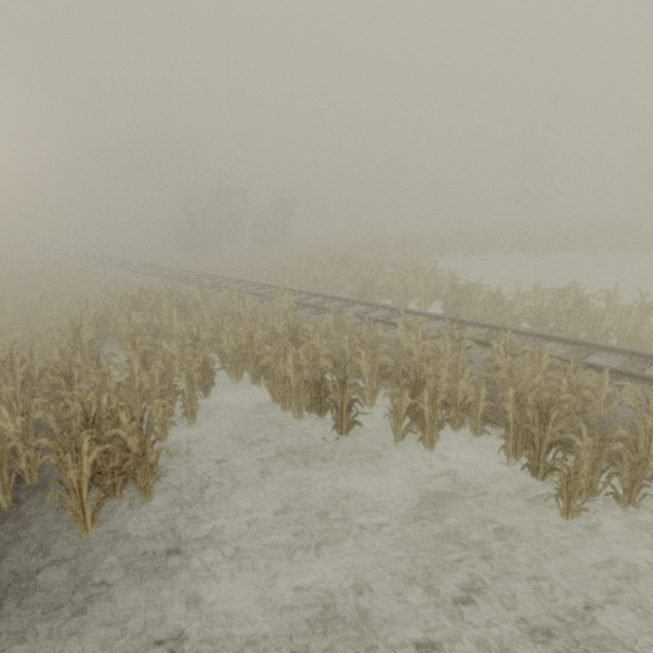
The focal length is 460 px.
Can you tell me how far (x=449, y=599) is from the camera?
6.08 meters

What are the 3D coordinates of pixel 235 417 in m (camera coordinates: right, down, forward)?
(-2.22, 2.18, 10.99)

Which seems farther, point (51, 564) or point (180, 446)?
point (180, 446)

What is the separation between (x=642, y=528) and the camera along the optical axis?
7.37 meters

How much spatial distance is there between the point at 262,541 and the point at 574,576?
4343 millimetres

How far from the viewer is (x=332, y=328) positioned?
13.3 meters

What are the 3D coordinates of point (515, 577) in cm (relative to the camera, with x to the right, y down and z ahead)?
(252, 337, 643)

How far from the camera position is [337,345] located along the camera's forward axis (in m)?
13.5

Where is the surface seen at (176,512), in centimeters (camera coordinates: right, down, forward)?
(-254, 311, 765)

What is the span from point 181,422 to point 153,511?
3.25 m

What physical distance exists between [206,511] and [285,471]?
5.62 feet

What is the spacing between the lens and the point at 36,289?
25.6 metres

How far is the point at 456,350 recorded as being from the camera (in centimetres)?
1095

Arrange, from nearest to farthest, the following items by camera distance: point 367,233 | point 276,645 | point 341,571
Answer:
1. point 276,645
2. point 341,571
3. point 367,233

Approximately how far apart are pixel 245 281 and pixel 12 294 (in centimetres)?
1398

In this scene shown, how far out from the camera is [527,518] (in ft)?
24.8

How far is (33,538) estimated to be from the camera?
7.04 meters

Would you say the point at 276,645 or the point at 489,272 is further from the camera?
the point at 489,272

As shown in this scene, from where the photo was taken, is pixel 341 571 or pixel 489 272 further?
pixel 489 272

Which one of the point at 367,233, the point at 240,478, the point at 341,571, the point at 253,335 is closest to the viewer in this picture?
the point at 341,571

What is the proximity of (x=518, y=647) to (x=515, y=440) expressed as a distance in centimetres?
380

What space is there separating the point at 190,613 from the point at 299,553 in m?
1.69
